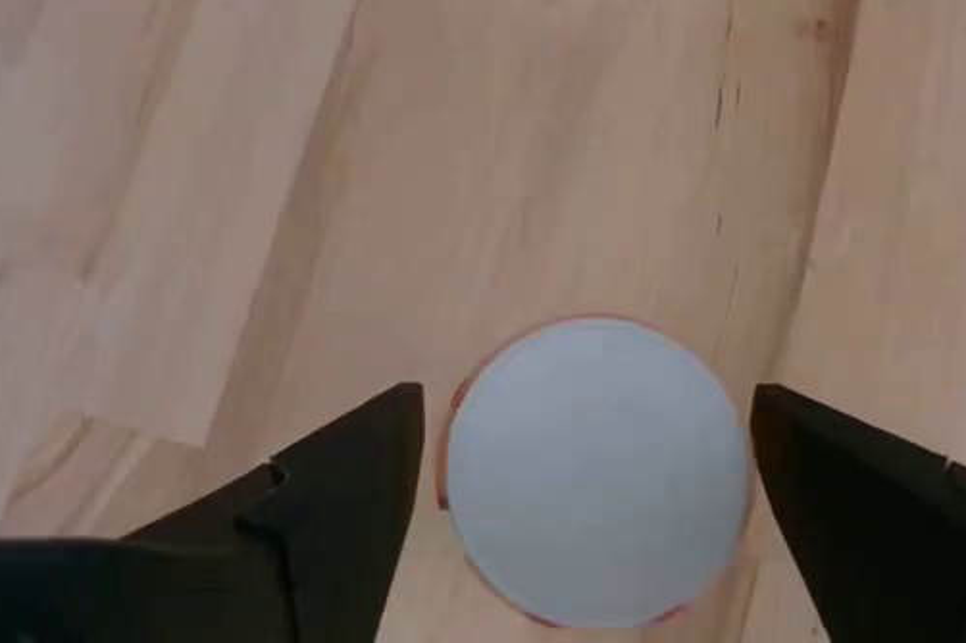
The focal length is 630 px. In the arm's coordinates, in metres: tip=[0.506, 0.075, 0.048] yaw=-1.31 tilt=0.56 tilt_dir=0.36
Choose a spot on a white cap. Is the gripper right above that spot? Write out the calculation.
White cap: pixel (595, 468)
Spot straight below the gripper: (598, 407)
Gap right in the image ≈ -0.002 m
Gap up in the image ≈ -0.010 m
Image right, in the arm's axes = (cos(yaw), sin(yaw)) = (cos(-1.31), sin(-1.31)) = (0.258, -0.966)
Image up, in the arm's axes = (-sin(yaw), cos(yaw)) = (0.966, 0.258)
Move = gap right · image right + gap up · image up = -0.002 · (0.258, -0.966) + (-0.010) · (0.966, 0.258) = (-0.010, -0.001) m
Goal = tip + move = (0.506, 0.075) + (-0.010, -0.001) = (0.496, 0.074) m
Length of the move = √((-0.010)² + (-0.001)²) = 0.010 m
Lined up (within 0.02 m)? 0.010 < 0.02, so yes
